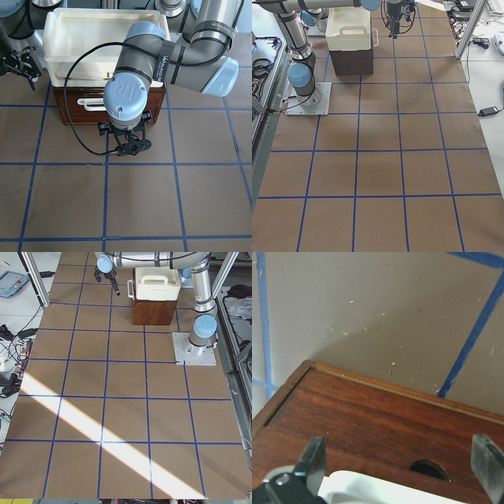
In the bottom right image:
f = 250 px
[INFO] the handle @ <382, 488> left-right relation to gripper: left
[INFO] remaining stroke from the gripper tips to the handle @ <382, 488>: 6 millimetres
